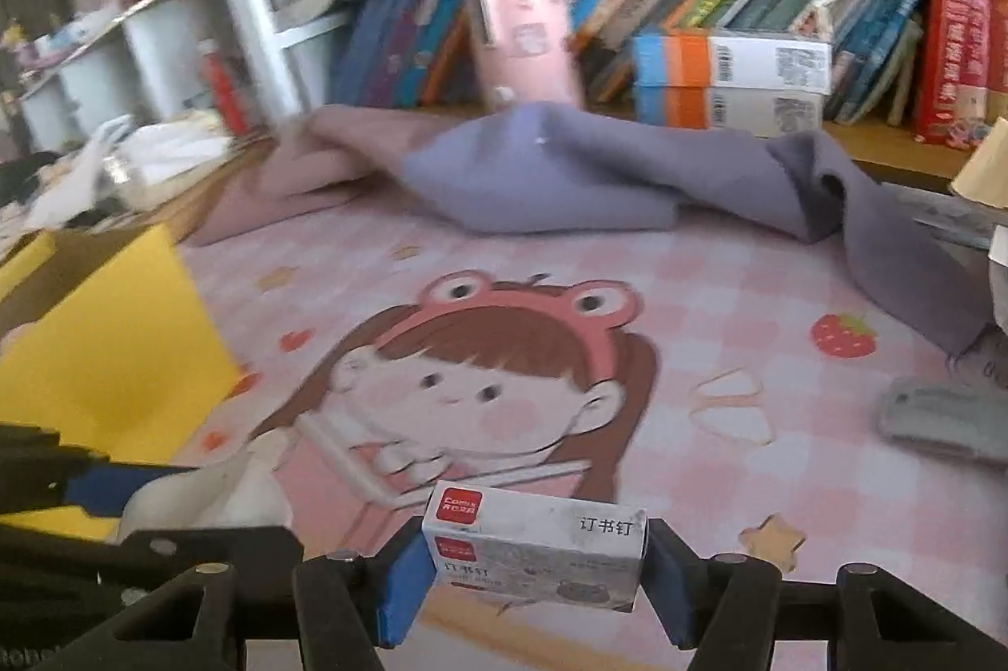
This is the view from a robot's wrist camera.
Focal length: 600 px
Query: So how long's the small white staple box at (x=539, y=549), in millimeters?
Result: ~49 mm.
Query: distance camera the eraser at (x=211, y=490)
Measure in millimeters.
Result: ~155 mm.
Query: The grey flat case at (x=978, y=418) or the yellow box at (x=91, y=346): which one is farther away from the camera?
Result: The yellow box.
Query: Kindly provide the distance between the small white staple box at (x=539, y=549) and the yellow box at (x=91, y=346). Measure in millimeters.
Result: ~267 mm.
